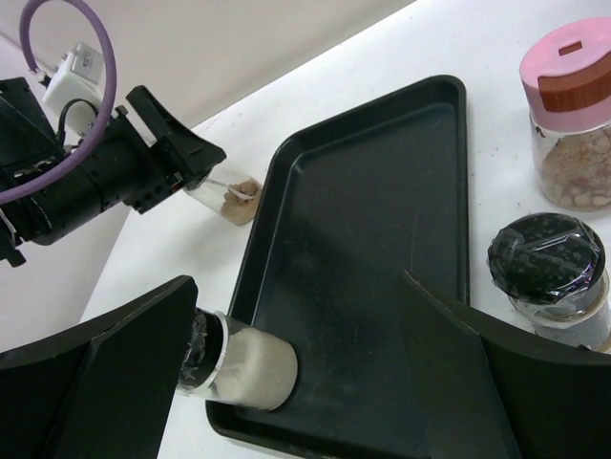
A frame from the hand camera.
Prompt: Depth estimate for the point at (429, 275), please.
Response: 294 mm

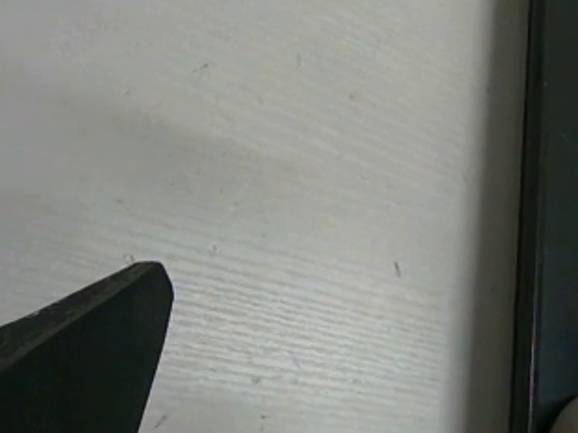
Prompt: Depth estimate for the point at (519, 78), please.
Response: 304 mm

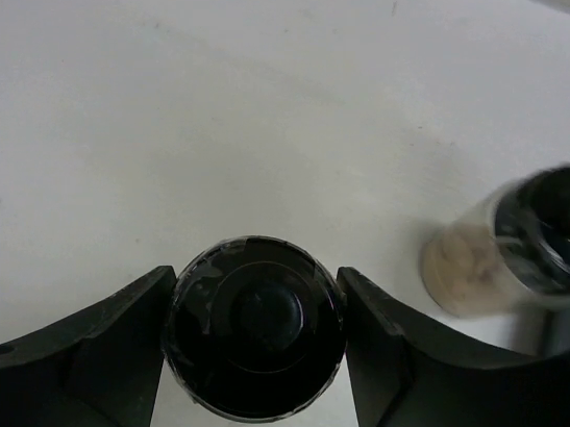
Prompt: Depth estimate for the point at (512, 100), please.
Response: 340 mm

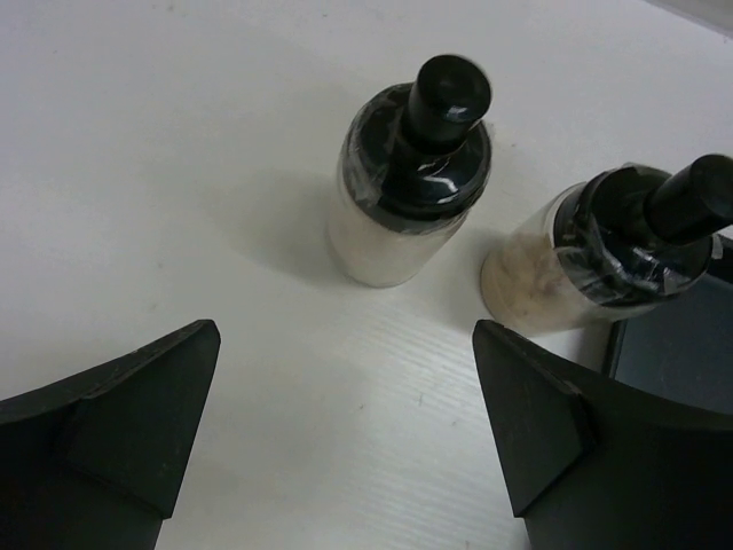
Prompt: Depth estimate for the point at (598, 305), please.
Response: 191 mm

